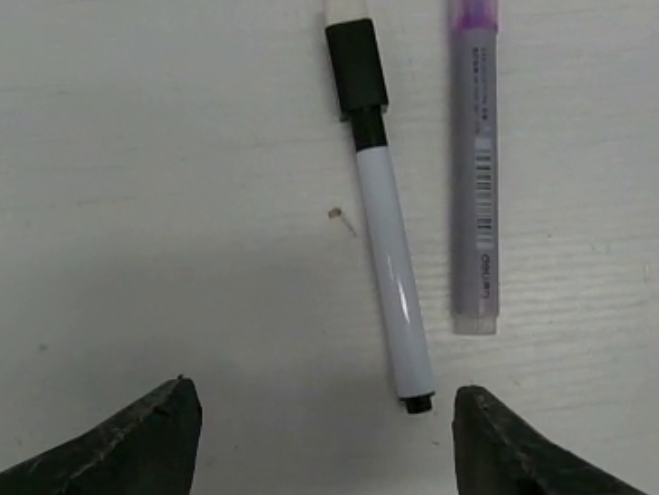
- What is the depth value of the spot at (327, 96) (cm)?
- 20.0 cm.
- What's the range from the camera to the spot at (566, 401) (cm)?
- 19.1 cm.
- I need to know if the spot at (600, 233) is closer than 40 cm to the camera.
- Yes.
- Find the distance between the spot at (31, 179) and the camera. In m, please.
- 0.199 m.
